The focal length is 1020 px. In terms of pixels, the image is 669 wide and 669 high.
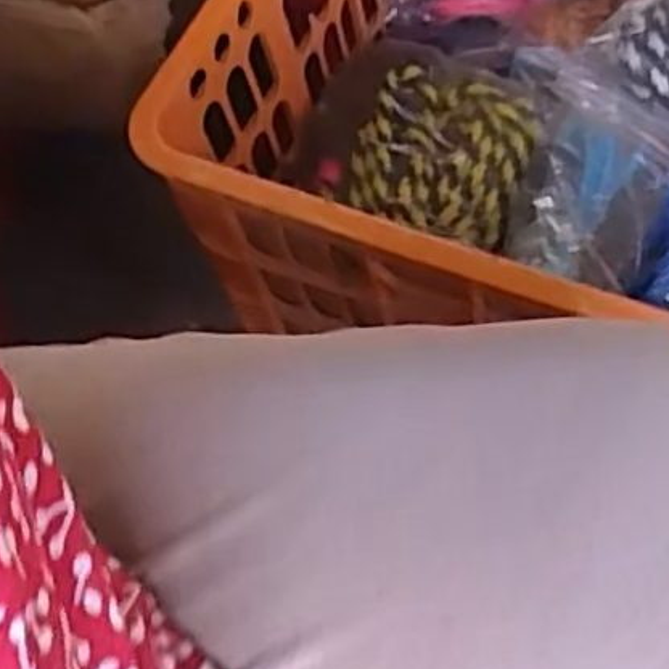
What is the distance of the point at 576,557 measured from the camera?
0.693ft

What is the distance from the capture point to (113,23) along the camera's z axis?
59.0cm

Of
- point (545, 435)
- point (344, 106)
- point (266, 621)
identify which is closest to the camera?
point (545, 435)

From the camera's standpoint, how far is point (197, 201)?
553mm

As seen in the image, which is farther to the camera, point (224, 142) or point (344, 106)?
point (344, 106)

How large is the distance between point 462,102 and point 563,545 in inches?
19.47

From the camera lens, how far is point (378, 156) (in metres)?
0.636

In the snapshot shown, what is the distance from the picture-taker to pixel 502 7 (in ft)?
2.313

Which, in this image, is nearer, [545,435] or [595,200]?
[545,435]

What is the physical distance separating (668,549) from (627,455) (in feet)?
0.067

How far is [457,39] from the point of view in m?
0.739

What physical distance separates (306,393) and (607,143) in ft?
1.298

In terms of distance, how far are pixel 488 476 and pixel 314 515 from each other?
0.043 metres

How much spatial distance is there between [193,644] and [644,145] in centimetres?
44.4

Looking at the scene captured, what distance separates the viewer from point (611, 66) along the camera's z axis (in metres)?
0.606

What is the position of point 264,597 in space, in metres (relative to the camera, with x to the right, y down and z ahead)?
(-0.016, 0.061, 0.241)

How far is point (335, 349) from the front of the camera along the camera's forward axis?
0.903 feet

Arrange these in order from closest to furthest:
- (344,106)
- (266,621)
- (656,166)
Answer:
(266,621), (656,166), (344,106)

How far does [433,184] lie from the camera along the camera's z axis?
62.9cm

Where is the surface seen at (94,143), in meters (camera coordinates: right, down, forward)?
(-0.170, -0.137, 0.742)

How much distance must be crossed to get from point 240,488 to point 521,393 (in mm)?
72

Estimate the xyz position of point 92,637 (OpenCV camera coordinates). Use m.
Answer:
(-0.044, 0.055, 0.193)
